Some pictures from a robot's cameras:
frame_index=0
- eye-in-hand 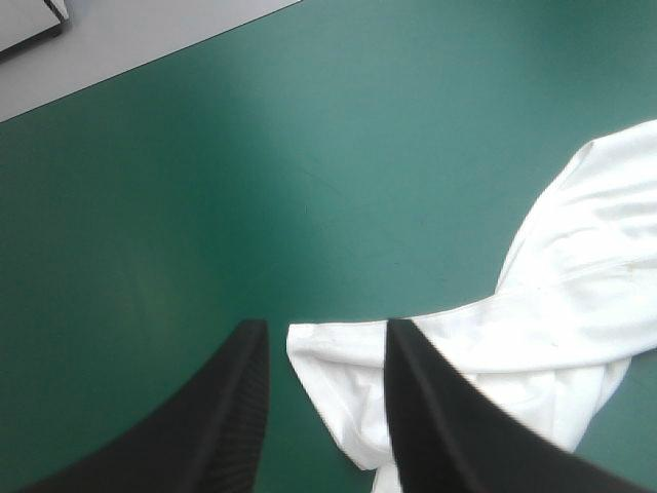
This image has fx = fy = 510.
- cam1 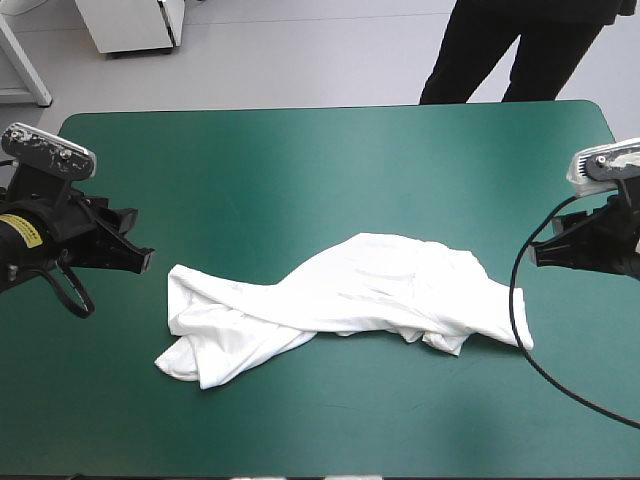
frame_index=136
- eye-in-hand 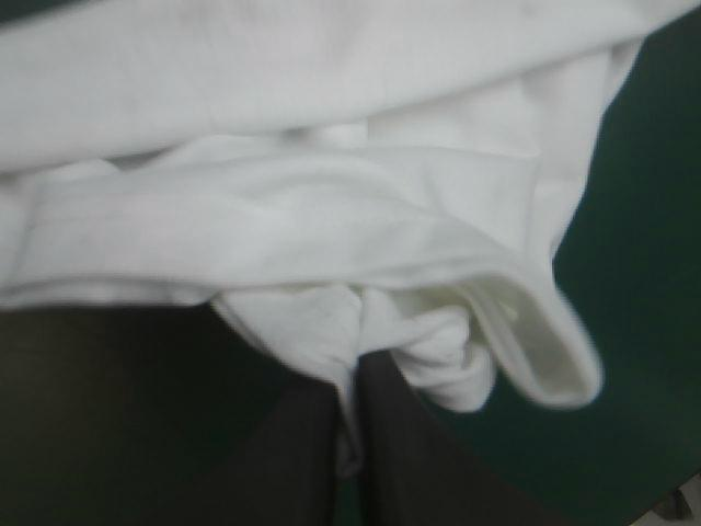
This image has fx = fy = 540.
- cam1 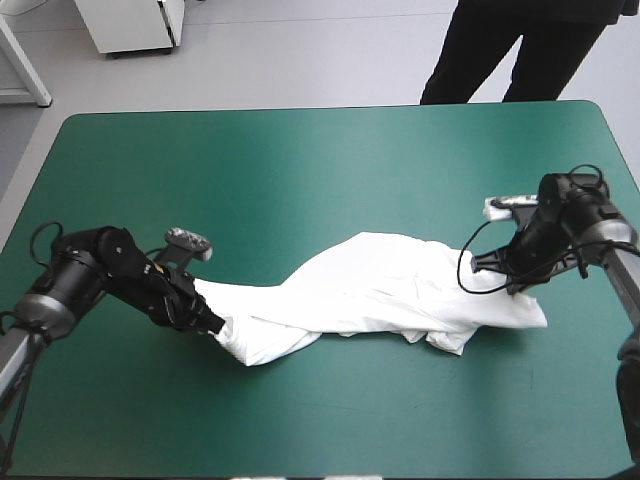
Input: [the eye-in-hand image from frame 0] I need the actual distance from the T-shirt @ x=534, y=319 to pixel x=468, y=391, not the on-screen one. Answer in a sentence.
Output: They're about 37.6 cm apart.
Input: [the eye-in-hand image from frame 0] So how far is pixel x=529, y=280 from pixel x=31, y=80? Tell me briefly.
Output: Estimated: 219.1 cm.
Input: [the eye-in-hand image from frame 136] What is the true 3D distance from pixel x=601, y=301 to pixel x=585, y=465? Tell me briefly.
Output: Around 7.6 cm, point to point.
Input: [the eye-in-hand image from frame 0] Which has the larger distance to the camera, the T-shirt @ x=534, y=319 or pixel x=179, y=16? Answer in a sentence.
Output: I think pixel x=179, y=16.
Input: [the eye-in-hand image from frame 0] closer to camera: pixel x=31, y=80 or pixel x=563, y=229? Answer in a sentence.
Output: It looks like pixel x=563, y=229 is nearer.
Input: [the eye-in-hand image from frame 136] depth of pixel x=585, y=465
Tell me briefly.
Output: Around 24.6 cm.
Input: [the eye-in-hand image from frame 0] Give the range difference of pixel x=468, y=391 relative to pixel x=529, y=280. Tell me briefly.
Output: Roughly -35.6 cm.
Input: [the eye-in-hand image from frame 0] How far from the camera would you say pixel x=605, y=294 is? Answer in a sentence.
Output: It's roughly 42.6 cm from the lens.
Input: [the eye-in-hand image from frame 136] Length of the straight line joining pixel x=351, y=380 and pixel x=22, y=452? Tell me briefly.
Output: 15.0 cm or so.
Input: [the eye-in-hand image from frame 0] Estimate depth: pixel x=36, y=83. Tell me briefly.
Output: Estimated at 204.1 cm.
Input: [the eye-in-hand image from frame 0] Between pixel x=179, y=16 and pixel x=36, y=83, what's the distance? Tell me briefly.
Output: About 62.4 cm.
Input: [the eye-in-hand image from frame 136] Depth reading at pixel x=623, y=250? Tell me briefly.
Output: About 23.0 cm.
